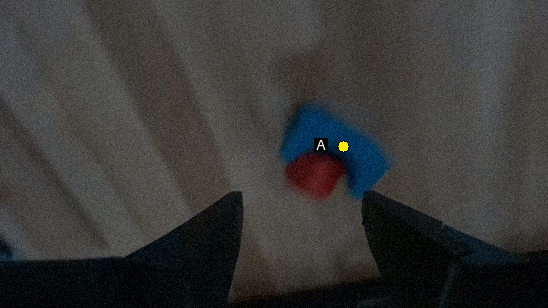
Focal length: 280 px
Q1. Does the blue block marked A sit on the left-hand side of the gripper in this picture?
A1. no

